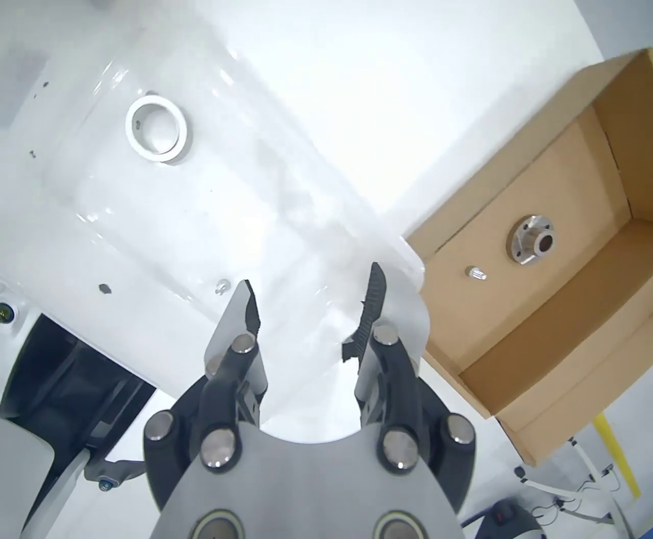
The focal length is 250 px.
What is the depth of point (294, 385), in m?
0.313
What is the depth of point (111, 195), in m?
0.222
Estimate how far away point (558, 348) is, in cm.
26.5
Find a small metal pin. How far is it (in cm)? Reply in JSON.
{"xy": [475, 273], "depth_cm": 28.1}
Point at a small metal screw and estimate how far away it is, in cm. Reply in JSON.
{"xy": [222, 288], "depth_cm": 26.3}
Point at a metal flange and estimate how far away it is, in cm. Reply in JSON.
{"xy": [530, 239], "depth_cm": 25.9}
